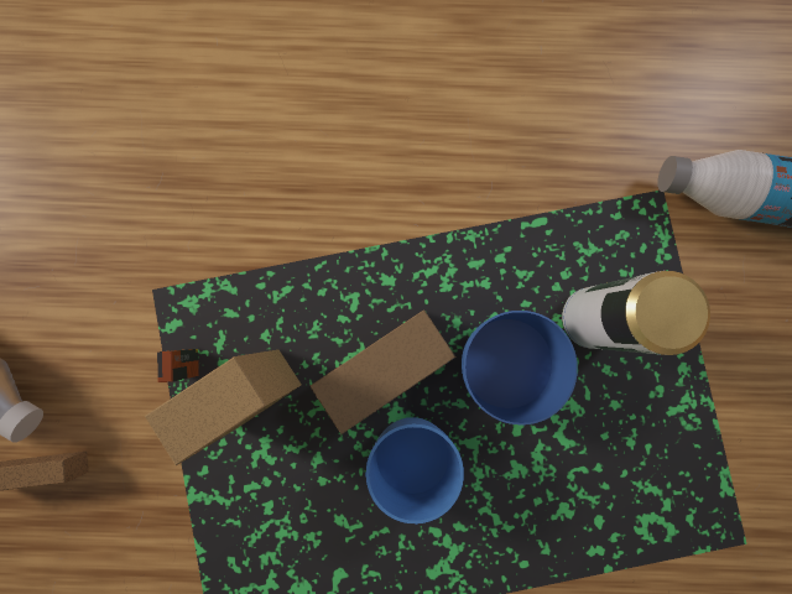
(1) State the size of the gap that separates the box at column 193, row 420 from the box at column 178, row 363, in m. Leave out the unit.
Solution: 0.020
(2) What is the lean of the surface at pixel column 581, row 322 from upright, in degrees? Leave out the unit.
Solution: 0
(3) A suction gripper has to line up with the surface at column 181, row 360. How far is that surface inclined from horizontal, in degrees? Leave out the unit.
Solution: 90
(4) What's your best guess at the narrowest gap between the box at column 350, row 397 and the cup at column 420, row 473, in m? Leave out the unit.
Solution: 0.017
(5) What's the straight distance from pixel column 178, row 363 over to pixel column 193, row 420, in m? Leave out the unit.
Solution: 0.100
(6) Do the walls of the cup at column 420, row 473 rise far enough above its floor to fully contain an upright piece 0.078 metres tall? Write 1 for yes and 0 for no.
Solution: 0
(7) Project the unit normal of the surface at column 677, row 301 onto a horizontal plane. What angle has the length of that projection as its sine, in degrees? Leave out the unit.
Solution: 0
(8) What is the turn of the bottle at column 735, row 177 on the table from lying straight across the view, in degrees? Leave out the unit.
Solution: 9
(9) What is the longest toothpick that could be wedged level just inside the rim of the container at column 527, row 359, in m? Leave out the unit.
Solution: 0.086
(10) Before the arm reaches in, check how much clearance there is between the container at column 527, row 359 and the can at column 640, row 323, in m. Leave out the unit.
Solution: 0.013
